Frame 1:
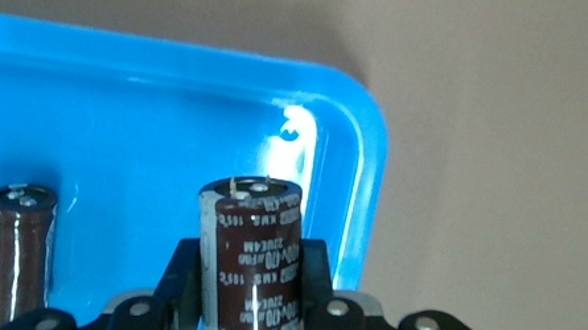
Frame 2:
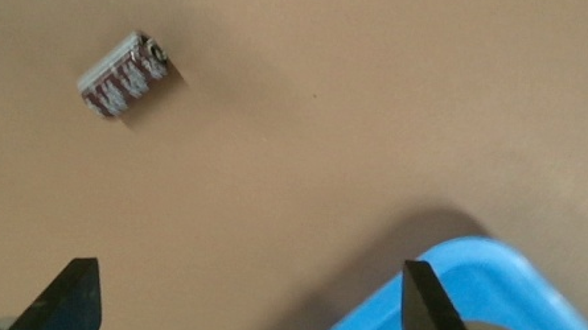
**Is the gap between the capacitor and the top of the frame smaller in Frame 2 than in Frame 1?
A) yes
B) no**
A

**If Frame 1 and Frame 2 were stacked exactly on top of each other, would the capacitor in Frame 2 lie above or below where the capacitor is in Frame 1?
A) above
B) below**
A

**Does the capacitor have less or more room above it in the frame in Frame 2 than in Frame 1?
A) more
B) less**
B

